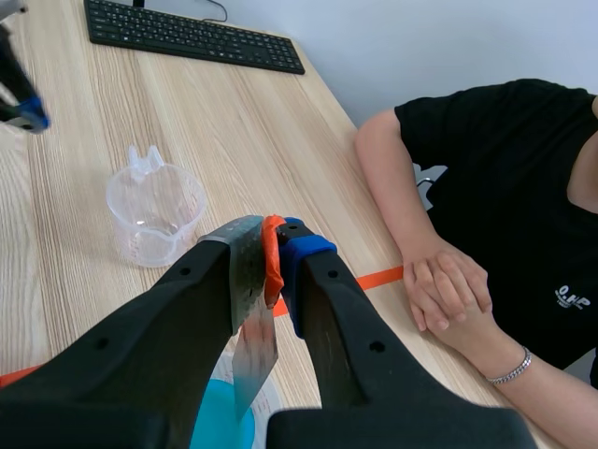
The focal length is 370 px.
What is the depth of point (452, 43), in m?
0.77
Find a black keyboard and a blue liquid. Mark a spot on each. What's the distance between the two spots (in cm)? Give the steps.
Black keyboard: at (115, 23), depth: about 62.8 cm
Blue liquid: at (219, 429), depth: about 32.1 cm
Offset in the image plane: about 58.7 cm
Depth offset = 62.8 - 32.1 = 30.7 cm
Straight-line distance = sqrt(offset in the image plane^2 + depth offset^2) = sqrt(58.7^2 + 30.7^2) = 66.2 cm
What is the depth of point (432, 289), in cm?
46.5
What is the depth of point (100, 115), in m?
0.51
